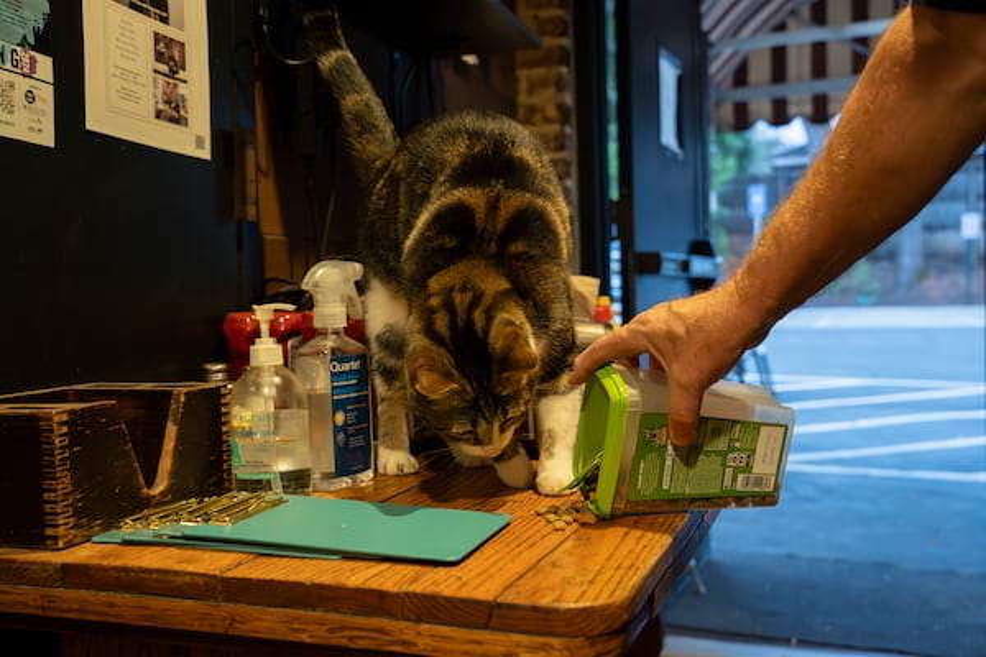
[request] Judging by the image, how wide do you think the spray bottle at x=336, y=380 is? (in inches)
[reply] 2.4 in
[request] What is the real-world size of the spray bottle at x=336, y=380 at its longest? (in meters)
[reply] 0.215 m
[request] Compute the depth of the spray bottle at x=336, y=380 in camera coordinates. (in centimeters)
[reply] 121.0 cm
